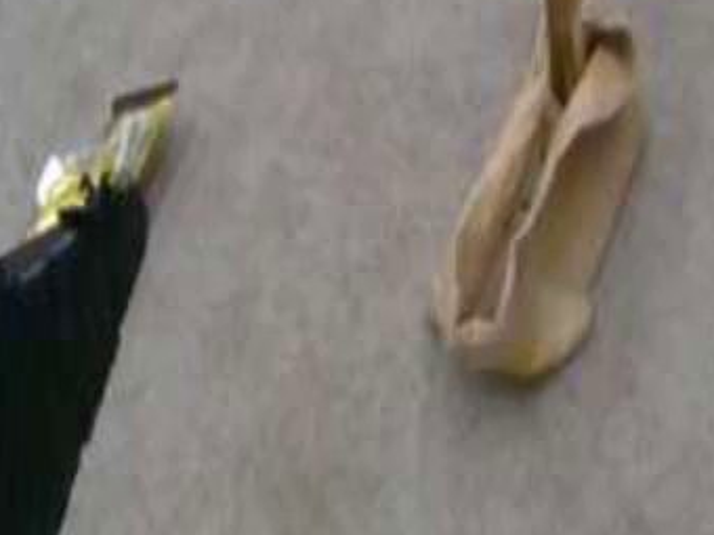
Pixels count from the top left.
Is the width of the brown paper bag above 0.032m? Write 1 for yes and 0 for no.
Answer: 1
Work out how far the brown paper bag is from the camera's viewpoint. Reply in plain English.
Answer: Somewhere near 0.43m.
